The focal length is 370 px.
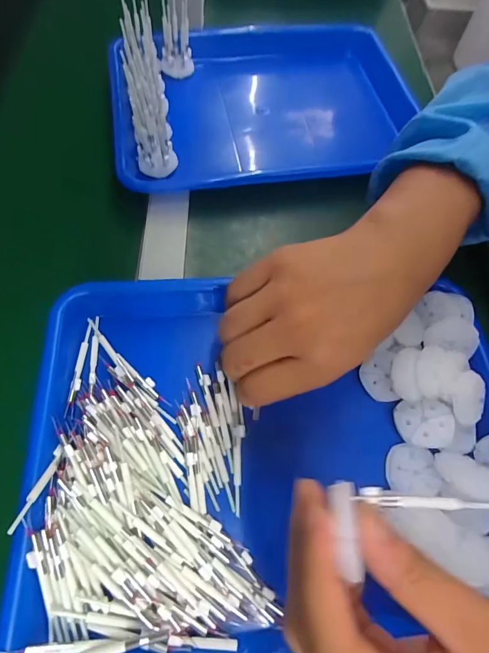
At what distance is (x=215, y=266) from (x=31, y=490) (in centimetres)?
21.5

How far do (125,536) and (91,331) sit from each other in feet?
0.48

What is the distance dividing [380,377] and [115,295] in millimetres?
215

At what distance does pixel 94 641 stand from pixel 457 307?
329 millimetres

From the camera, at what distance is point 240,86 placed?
1.560 feet

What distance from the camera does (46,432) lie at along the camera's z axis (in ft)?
0.80

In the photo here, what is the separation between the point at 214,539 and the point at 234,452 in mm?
54

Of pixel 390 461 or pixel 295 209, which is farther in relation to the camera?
pixel 295 209

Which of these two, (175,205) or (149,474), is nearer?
(149,474)

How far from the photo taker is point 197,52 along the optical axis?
0.43 metres

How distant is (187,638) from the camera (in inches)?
8.49

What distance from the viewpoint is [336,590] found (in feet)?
0.49

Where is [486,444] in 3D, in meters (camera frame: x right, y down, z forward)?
(0.170, 0.082, 0.271)

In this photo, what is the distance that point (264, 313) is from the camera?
22.8cm

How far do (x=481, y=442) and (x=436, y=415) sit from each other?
3.8 cm

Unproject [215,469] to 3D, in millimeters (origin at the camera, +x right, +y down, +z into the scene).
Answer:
(-21, 98, 258)

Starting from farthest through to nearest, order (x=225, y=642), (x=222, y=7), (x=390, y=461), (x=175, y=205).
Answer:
(x=222, y=7) > (x=175, y=205) > (x=390, y=461) > (x=225, y=642)

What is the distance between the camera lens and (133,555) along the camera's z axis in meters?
0.23

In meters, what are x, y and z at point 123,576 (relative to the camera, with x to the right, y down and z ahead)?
(-0.069, 0.141, 0.213)

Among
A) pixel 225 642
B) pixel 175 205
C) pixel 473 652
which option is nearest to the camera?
pixel 473 652

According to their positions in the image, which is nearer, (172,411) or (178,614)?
(178,614)

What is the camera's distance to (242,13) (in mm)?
657

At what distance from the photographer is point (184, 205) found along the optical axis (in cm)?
35.0
